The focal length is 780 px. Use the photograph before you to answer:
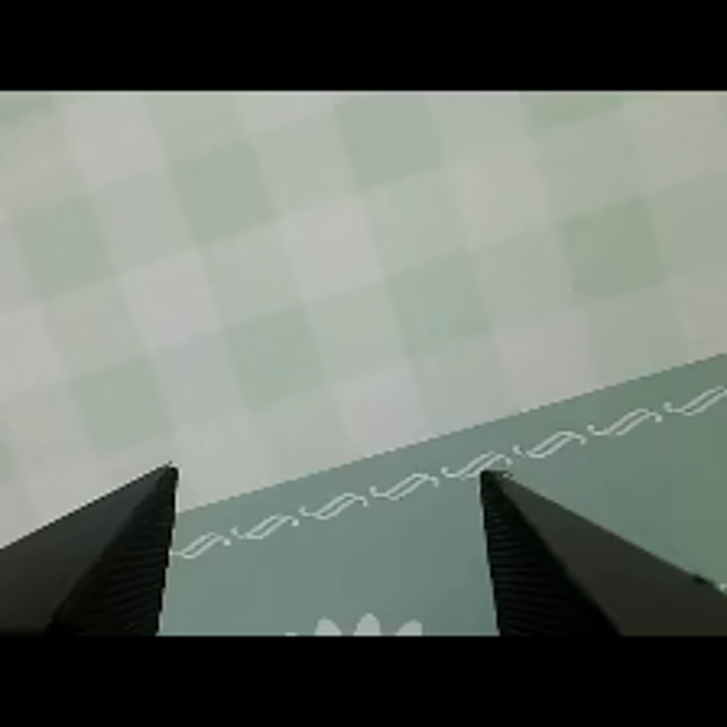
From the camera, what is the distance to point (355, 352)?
0.36 metres

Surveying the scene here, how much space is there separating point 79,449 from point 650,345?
0.27 metres

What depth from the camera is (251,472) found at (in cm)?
36.9

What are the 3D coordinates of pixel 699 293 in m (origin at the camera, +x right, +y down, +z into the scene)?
(0.158, -0.036, 0.341)

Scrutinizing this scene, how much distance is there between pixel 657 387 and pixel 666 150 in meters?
0.10

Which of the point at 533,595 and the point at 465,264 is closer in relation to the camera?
the point at 533,595

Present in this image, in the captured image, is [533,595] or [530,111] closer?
[533,595]

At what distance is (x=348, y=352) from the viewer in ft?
1.17

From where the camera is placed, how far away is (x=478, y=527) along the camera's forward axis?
36.6 cm

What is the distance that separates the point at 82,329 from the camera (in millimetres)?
363

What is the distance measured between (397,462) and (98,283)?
0.16m

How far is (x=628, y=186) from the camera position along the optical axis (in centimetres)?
33.6

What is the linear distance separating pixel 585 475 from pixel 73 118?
11.13 inches

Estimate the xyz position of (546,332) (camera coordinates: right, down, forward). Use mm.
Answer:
(93, -19, 349)

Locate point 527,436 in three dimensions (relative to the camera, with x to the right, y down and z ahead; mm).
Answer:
(86, 28, 357)

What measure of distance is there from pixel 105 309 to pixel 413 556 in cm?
18.5

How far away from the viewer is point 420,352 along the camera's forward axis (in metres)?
0.35

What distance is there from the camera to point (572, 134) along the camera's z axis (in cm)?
33.4

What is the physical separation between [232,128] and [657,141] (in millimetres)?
183

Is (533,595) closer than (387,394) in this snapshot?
Yes

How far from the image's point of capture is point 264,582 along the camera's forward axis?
1.240 feet
